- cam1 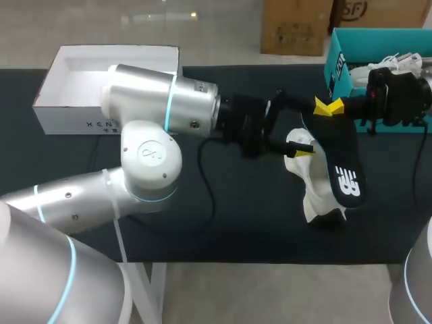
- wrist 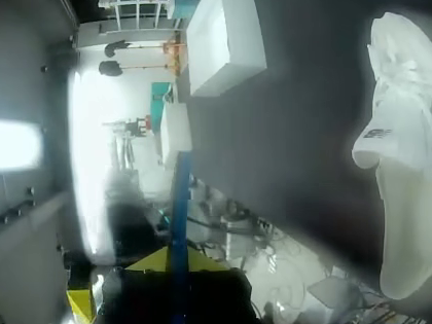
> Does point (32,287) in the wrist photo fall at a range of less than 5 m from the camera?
yes
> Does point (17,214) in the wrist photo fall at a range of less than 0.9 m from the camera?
no
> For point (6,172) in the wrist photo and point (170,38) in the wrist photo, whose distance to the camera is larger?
point (170,38) in the wrist photo
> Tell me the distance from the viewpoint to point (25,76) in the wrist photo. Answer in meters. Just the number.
2.20
